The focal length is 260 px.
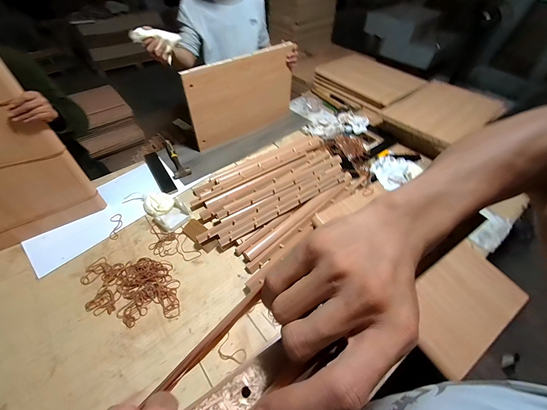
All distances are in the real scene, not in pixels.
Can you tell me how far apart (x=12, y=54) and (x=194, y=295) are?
3.104 ft

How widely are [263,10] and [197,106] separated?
69.8cm

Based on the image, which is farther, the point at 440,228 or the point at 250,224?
the point at 250,224

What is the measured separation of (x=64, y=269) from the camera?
0.846 metres

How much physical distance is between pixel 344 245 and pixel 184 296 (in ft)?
2.486

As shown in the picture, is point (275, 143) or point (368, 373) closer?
point (368, 373)

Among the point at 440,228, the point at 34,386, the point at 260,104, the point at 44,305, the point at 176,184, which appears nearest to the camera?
the point at 440,228

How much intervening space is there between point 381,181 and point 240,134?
71.9cm

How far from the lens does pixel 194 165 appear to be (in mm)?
1218

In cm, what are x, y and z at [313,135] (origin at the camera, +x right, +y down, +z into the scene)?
(21.4, -37.2, 136.8)

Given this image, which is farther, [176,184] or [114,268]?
[176,184]

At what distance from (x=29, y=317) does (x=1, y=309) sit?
0.341 feet

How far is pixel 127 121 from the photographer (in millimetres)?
2219

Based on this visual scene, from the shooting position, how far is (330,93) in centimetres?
171.5

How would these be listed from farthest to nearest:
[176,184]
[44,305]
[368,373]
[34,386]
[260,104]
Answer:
[260,104] → [176,184] → [44,305] → [34,386] → [368,373]

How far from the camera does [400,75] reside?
5.417 feet

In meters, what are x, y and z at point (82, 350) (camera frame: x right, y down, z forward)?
(-0.517, 0.394, 0.689)

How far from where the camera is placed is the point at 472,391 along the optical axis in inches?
9.05

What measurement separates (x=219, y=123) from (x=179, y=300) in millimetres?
812

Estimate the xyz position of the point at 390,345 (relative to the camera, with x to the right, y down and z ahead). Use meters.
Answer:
(0.055, 0.066, 0.120)

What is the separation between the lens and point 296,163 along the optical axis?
114.9 cm

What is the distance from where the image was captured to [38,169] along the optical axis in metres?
0.803

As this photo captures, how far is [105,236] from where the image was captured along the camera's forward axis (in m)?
0.928
